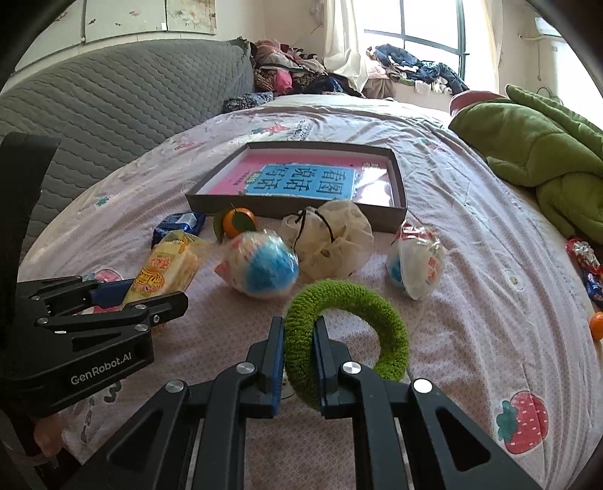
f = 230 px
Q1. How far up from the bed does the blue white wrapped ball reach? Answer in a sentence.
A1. As it sits, the blue white wrapped ball is 4.6 cm tall.

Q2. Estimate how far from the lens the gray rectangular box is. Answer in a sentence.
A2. The gray rectangular box has a depth from the camera of 24.8 cm.

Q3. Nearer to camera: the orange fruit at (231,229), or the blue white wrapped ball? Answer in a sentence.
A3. Between the orange fruit at (231,229) and the blue white wrapped ball, the one more in the foreground is the blue white wrapped ball.

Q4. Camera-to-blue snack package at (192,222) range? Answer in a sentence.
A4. From the lens, the blue snack package at (192,222) is about 26.6 cm away.

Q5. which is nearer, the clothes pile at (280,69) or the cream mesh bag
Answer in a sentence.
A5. Between the clothes pile at (280,69) and the cream mesh bag, the one more in the foreground is the cream mesh bag.

